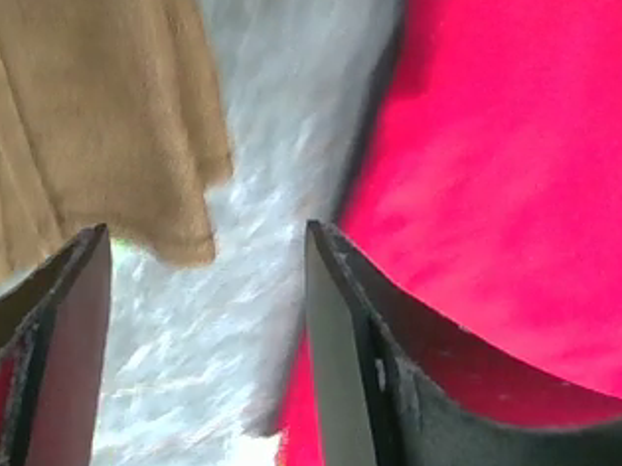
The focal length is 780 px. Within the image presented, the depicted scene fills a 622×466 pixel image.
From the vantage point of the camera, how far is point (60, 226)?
25.4cm

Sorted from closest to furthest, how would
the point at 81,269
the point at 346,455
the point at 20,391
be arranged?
the point at 20,391 < the point at 346,455 < the point at 81,269

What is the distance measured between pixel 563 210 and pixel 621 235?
3.9 centimetres

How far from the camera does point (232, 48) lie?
0.841ft

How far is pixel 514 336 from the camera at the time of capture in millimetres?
345

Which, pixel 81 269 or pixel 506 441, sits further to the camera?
pixel 81 269

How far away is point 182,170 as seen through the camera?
257 mm

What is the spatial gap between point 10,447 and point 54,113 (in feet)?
0.605

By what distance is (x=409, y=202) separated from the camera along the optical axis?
286 mm

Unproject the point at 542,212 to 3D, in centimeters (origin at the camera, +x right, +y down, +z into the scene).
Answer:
(9.0, -0.9, 32.0)

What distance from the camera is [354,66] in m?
0.283

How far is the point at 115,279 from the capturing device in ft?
0.898

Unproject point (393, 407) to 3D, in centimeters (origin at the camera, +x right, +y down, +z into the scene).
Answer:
(0.8, 1.6, 7.6)

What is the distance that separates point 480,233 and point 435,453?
254 millimetres

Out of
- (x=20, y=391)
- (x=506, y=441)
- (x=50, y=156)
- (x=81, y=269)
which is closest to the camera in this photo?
(x=506, y=441)

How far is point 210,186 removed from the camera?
0.903ft

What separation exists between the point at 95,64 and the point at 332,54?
88 mm

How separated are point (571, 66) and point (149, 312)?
18.1cm

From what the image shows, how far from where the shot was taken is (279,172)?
287mm

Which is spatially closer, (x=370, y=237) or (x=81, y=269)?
(x=81, y=269)

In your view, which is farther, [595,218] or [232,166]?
[595,218]

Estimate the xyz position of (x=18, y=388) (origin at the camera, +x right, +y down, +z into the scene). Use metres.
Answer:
(-0.029, 0.015, 0.076)

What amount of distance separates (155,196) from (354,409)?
0.599ft
